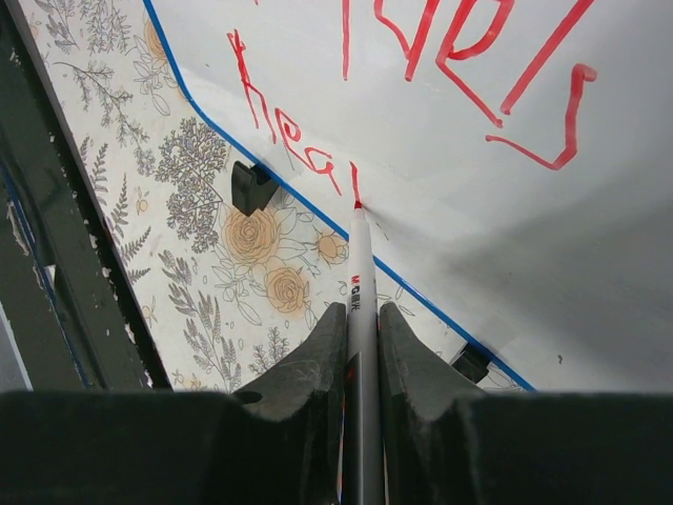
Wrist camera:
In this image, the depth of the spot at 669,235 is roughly 9.1 cm.
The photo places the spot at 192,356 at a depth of 30.5 cm.
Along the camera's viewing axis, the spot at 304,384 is 8.2 cm out.
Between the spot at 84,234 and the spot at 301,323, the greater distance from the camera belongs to the spot at 84,234.
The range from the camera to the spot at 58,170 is 35.5 cm.
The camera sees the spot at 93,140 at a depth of 33.8 cm.
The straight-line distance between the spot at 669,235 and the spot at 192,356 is 27.9 cm.
